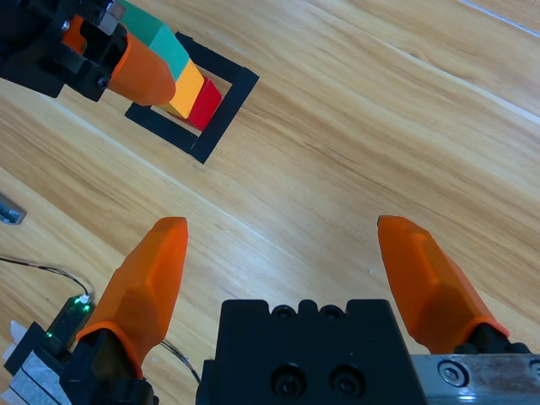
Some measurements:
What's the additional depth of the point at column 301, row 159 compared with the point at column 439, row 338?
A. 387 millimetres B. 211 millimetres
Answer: B
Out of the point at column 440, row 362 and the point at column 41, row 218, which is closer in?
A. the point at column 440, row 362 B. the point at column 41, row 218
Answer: A
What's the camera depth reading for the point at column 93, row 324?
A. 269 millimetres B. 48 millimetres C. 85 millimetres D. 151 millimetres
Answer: C
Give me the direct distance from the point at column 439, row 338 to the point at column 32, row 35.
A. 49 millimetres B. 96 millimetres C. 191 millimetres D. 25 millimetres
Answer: C
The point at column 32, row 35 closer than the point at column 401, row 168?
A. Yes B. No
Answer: A
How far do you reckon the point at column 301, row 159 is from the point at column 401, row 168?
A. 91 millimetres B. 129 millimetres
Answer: A
